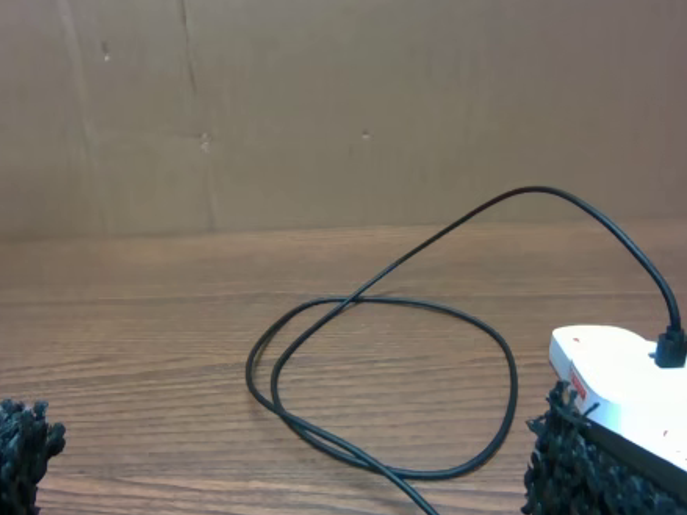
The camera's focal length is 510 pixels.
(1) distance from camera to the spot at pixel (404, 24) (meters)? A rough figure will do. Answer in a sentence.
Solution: The depth of the spot at pixel (404, 24) is 0.54 m.
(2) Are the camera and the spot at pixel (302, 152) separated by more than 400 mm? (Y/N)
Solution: Y
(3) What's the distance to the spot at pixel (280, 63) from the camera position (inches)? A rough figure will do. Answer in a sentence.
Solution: Seen from the camera, the spot at pixel (280, 63) lies at a depth of 22 in.
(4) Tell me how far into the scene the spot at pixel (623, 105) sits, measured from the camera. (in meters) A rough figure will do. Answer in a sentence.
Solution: The camera sees the spot at pixel (623, 105) at a depth of 0.58 m.
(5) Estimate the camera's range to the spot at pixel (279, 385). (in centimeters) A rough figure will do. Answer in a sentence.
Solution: Measured from the camera, the spot at pixel (279, 385) is 38 cm away.
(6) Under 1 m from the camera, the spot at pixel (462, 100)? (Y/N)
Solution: Y
